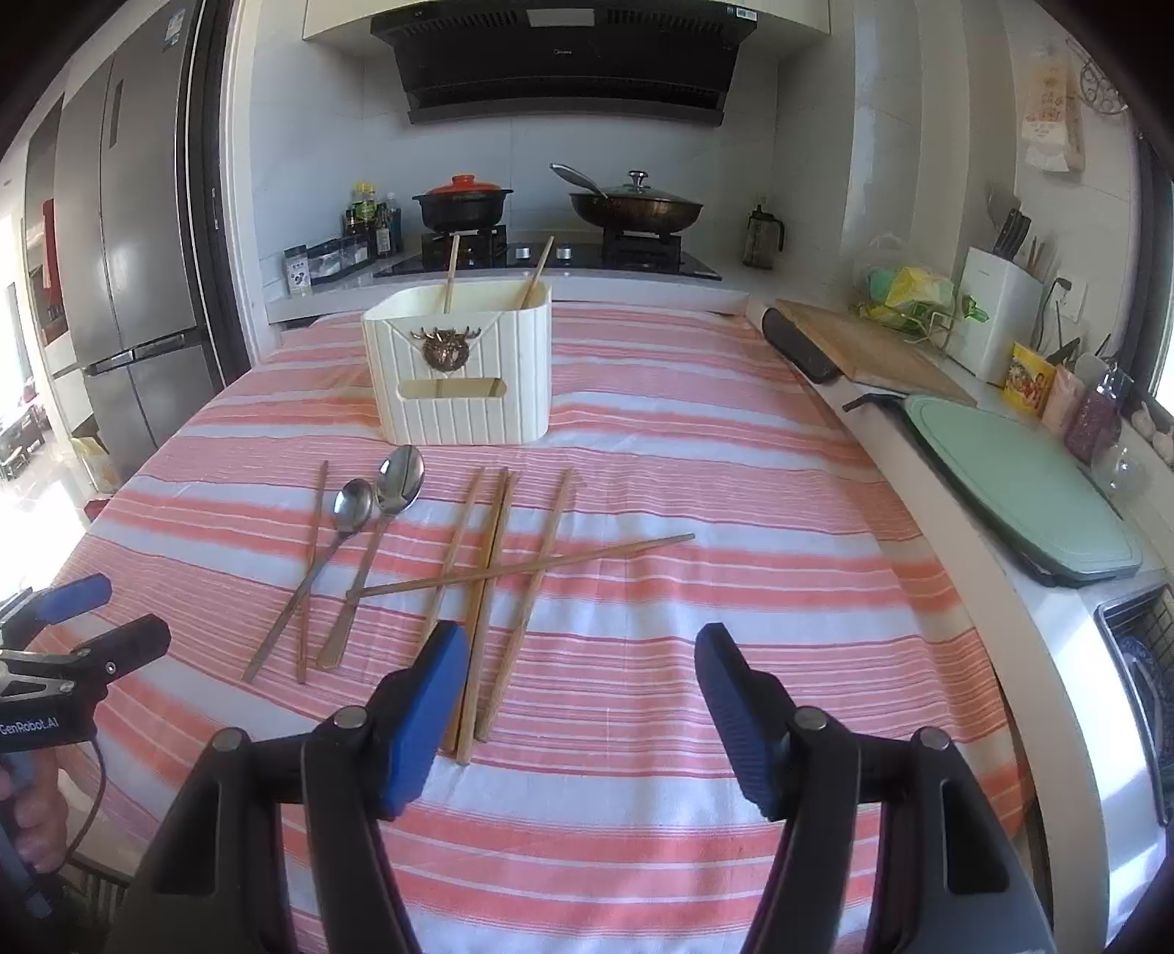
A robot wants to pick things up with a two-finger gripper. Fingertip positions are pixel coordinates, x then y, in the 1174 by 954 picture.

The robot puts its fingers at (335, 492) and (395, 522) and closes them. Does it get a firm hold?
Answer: Yes

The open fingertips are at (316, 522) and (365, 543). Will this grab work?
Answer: No

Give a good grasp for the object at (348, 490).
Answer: [[330, 499], [379, 531]]

